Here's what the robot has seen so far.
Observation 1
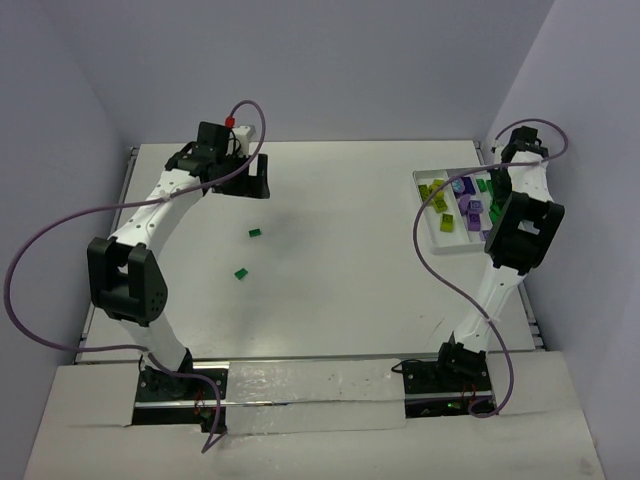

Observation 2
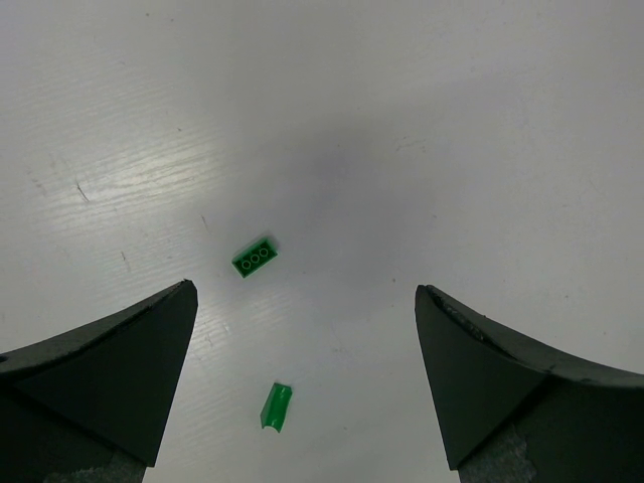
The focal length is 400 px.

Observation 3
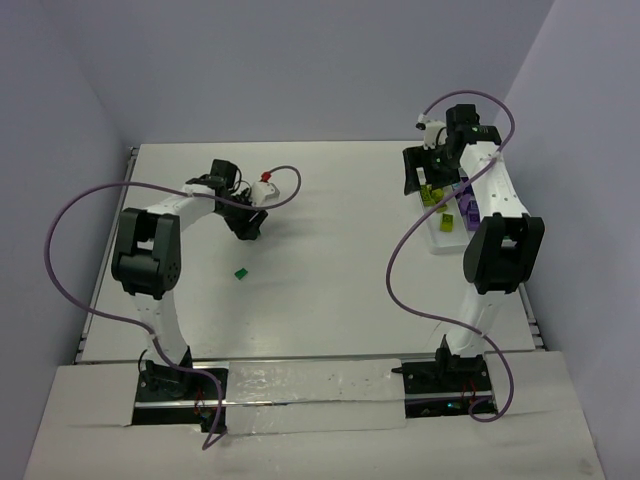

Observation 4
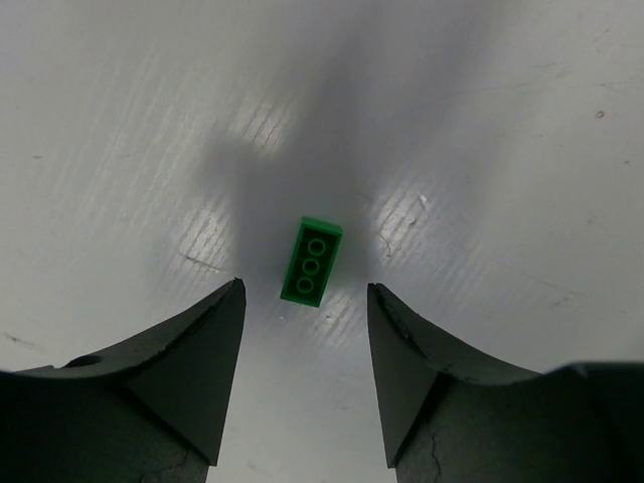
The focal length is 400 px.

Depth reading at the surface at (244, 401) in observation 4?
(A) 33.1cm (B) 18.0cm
B
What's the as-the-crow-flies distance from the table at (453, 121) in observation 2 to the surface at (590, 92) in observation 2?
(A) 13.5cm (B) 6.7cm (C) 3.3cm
A
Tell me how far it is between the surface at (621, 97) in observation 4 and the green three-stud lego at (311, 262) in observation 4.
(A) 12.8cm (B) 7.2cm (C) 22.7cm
A
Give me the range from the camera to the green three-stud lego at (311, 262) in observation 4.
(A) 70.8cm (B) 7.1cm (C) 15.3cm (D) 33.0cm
C
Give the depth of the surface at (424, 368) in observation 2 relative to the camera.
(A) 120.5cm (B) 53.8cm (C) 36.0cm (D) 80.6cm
C
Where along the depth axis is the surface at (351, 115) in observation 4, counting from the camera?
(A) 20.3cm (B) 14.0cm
B
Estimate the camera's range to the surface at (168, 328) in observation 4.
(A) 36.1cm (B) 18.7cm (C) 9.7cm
C
